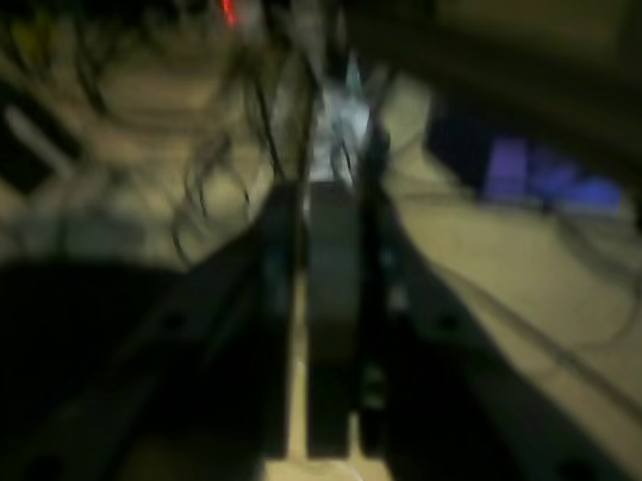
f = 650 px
> Where along the depth axis is the spot at (x=415, y=299), counting from the camera in m? Just the number.
0.088
> Where along the depth axis is the spot at (x=538, y=411), counting from the camera in m? Just the number.
0.069
> Where along the depth axis is the spot at (x=518, y=453), counting from the camera in m? Just the number.
0.062
> Where along the depth axis is the spot at (x=438, y=308), counting from the camera in m? Just the number.
0.086
